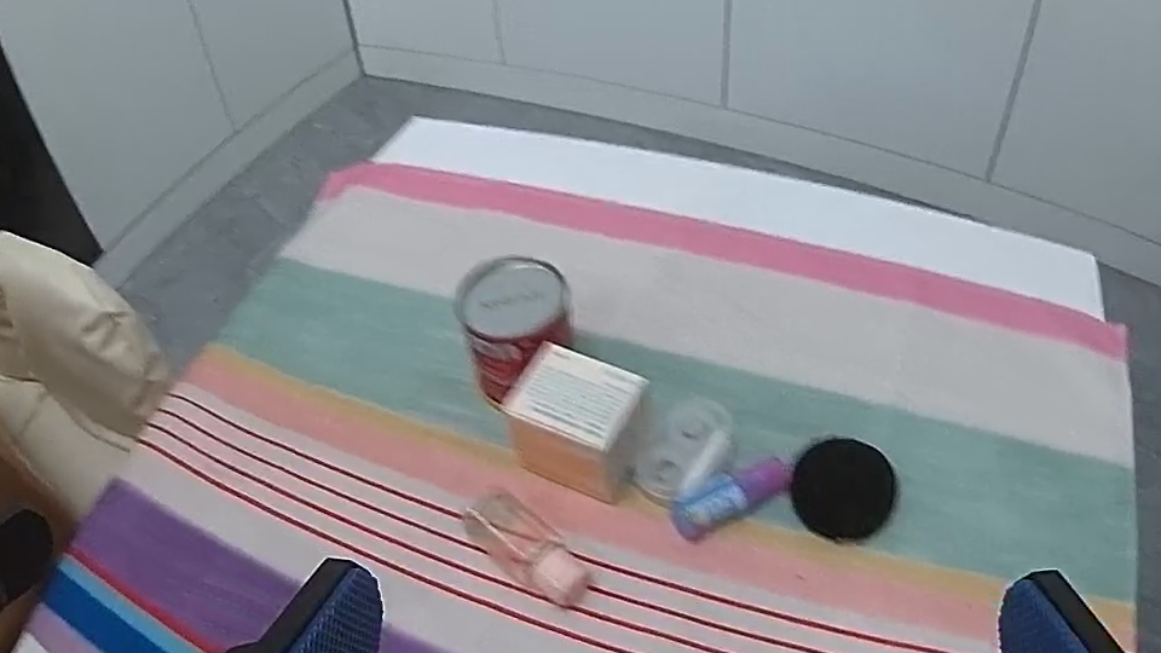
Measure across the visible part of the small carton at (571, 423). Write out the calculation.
True size ≈ 6.1 cm
Opposite edges: (550, 479), (595, 360)
Size in the image = √((595 − 550)² + (479 − 360)²) = 127 px
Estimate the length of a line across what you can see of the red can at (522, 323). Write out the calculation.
True size ≈ 5.1 cm
Opposite edges: (467, 340), (569, 309)
Size in the image = √((569 − 467)² + (340 − 309)²) = 107 px
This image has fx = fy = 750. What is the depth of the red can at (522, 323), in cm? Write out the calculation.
Depth = focal length × true size ÷ size in the image = 750 × 5.1 ÷ 107 = 35.7 cm
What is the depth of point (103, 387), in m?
0.382
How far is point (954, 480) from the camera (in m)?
0.361
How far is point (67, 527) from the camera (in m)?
0.312
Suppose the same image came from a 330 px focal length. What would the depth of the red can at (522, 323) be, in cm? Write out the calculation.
Depth = focal length × true size ÷ size in the image = 330 × 5.1 ÷ 107 = 15.7 cm
